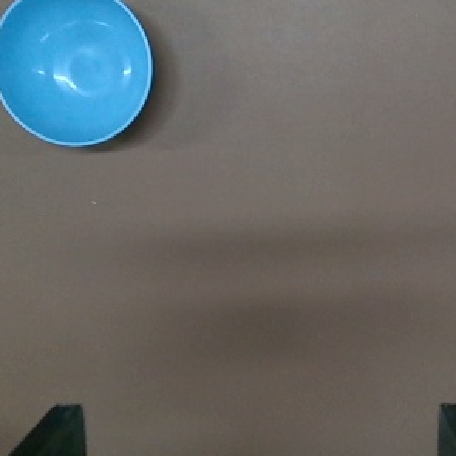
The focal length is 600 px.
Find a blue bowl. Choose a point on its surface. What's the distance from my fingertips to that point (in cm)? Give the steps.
Where the fingertips would meet: pixel (264, 417), depth ≈ 16.4 cm
Blue bowl: pixel (71, 59), depth ≈ 53.2 cm
Forward = object depth - fingertip depth = 53.2 - 16.4 = 36.8 cm
Right of the fingertips ≈ -19.5 cm
Down from the fingertips ≈ -17.9 cm
Distance = sqrt(forward^2 + right^2 + down^2) = sqrt(36.8^2 + (-19.5)^2 + (-17.9)^2) = 45.3 cm
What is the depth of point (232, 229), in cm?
56.6
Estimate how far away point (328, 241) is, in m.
0.568
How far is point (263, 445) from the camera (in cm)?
59.7
